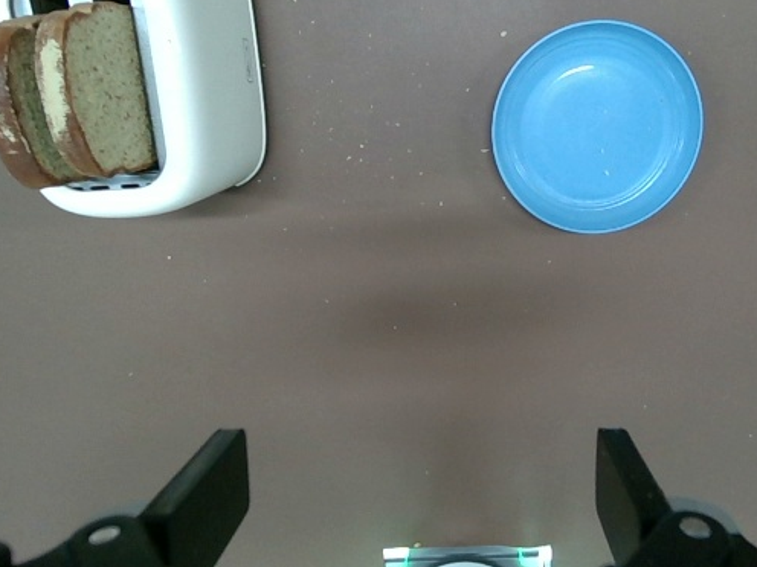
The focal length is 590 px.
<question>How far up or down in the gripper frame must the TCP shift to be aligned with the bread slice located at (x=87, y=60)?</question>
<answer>5.5 in up.</answer>
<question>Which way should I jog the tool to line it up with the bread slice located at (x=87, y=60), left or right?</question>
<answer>Left.</answer>
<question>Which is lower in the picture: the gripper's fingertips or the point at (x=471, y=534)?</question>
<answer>The point at (x=471, y=534).</answer>
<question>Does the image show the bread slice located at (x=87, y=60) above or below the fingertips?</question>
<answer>Above.</answer>
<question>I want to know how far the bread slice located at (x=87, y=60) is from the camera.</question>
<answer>Around 13.9 in.</answer>
